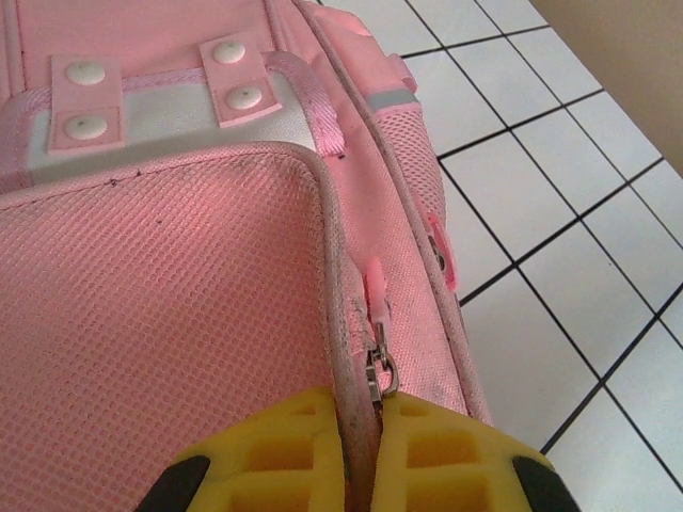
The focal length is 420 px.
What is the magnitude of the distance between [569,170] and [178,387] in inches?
15.55

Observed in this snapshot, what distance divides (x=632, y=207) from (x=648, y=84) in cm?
19.4

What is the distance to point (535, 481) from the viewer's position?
5.9cm

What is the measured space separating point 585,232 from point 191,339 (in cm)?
35.4

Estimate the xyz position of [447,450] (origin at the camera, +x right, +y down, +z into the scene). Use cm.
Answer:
(1.8, 3.2, 6.9)

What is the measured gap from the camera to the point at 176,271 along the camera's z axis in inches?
4.54

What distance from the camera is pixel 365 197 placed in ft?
0.42

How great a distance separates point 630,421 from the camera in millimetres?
289

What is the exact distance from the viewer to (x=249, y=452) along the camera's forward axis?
0.218 feet

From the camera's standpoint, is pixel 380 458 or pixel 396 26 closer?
pixel 380 458

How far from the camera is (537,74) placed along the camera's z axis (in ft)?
1.44

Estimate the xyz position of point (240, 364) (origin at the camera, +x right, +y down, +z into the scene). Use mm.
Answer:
(-25, 27, 106)

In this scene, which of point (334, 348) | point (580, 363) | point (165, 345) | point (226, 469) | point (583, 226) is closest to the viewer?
point (226, 469)

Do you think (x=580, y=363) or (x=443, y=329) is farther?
(x=580, y=363)

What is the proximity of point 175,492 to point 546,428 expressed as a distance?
0.27 m

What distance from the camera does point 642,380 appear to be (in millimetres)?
308

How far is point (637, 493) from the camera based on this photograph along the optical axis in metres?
0.27

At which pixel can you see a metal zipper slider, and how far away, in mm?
(381, 368), 92 mm
